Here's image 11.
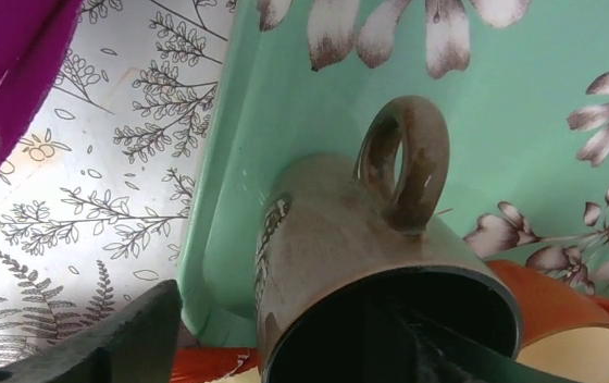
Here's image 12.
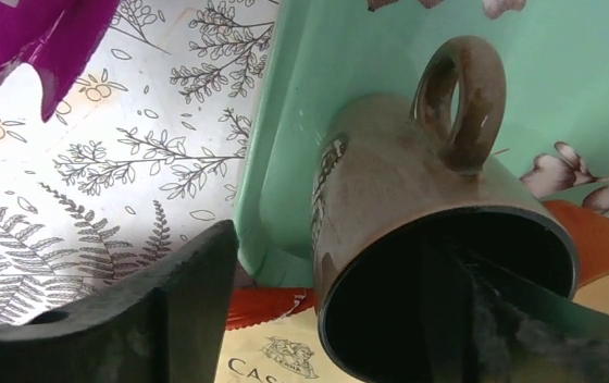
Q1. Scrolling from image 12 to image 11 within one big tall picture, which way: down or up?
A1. up

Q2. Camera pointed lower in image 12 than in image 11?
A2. yes

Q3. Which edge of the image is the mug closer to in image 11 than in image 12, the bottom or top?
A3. bottom

